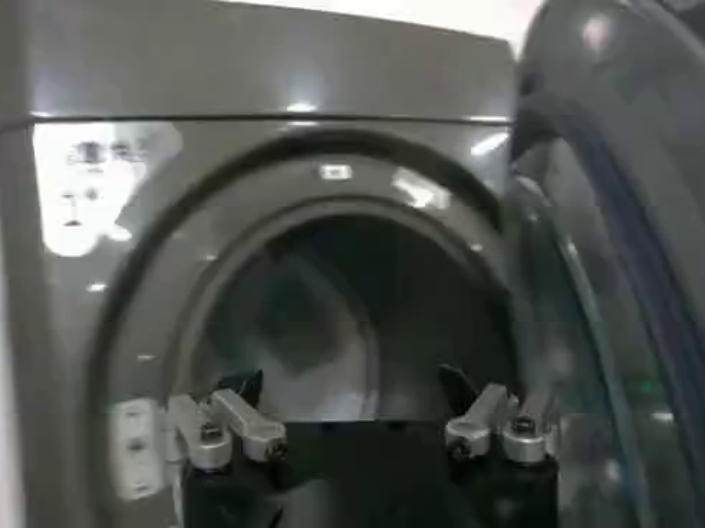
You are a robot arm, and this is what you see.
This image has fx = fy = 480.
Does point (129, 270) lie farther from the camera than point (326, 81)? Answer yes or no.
No
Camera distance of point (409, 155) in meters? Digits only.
0.571
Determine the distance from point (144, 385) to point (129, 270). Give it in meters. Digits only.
0.105
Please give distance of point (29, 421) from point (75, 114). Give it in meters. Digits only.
0.274
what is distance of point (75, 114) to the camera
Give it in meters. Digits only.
0.426
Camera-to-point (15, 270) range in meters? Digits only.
0.400
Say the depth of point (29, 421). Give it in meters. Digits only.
0.384
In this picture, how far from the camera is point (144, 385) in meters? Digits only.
0.418
